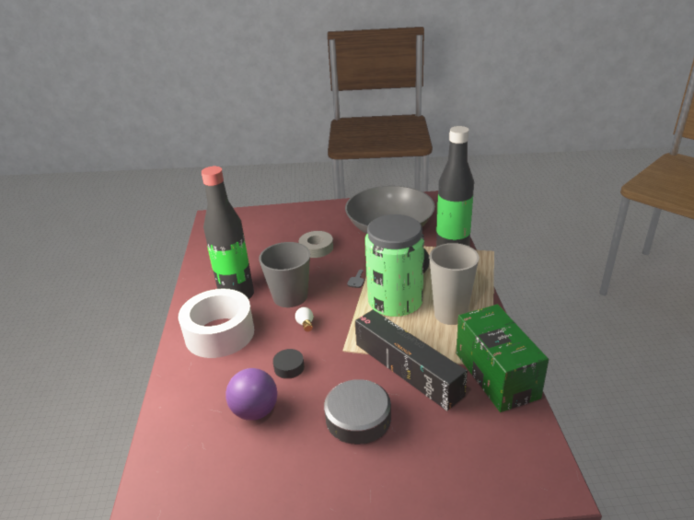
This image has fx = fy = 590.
Depth of the jar located at (395, 264) from the viewer?
Answer:
86.5 cm
Tell me how much more distant the spot at pixel (586, 368) is than the bulb located at (305, 318).
Answer:
107.5 cm
What depth would a depth sensor at the camera report for the bowl located at (388, 203)?
Answer:
119.8 cm
Is the spot at pixel (115, 274) set back farther from the camera than the cup located at (288, 281)? Reply YES or NO.
Answer:
YES
If I'm looking through this camera, how far away is the spot at pixel (248, 271)?
Answer:
96.9 cm
